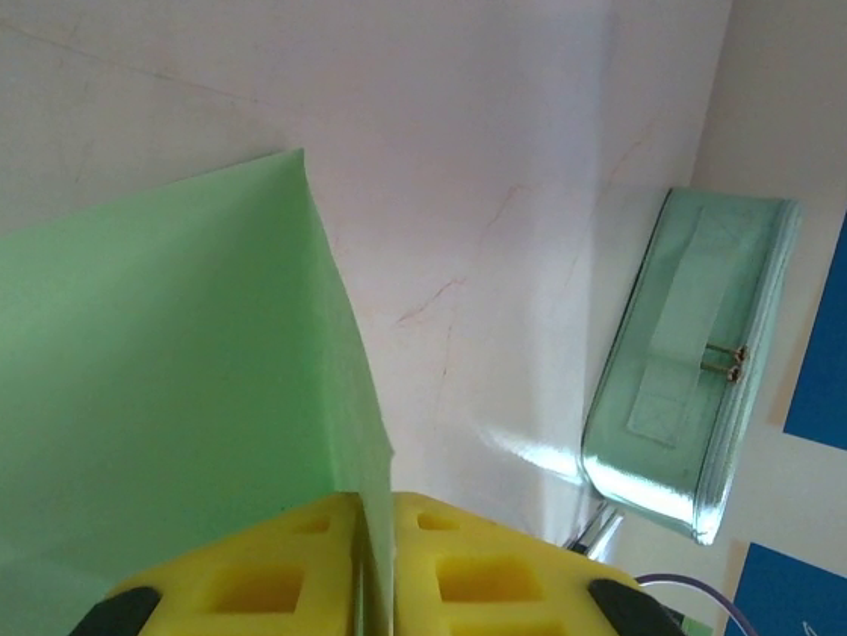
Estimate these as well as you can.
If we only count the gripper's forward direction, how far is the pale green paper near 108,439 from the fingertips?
0.9 inches

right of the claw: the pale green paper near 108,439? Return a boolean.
False

